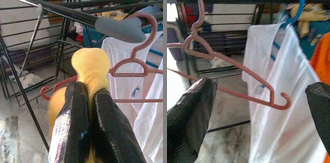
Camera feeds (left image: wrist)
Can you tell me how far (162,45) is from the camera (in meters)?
0.374

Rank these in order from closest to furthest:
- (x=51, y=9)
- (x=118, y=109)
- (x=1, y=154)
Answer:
(x=118, y=109) → (x=51, y=9) → (x=1, y=154)

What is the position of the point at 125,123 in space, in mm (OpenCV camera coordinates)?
(20, 19, 63)

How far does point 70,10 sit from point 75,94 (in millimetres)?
195

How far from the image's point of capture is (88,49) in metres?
0.112

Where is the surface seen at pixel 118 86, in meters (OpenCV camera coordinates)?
(0.136, 0.019, 0.505)

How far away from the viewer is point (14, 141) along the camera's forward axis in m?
0.894

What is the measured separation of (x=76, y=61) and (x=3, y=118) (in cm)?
115.7

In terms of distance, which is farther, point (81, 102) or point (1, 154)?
point (1, 154)

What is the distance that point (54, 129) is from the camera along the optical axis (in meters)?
0.065

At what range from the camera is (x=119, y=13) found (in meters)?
0.934

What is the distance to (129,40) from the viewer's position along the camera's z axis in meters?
0.169

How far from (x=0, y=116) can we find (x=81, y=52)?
1.190 metres

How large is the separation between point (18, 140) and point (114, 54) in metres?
0.839

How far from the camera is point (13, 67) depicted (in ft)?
2.037

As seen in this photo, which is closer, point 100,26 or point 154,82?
point 100,26

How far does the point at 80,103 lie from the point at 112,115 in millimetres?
16

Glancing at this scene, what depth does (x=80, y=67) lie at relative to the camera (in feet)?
0.343

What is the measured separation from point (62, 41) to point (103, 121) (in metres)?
1.082

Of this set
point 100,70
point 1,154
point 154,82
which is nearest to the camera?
point 100,70

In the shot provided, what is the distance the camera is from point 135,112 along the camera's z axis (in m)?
0.494

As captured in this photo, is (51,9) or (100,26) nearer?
(100,26)

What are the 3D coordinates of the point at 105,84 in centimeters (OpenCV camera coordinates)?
(1.5, 0.2, 8.9)
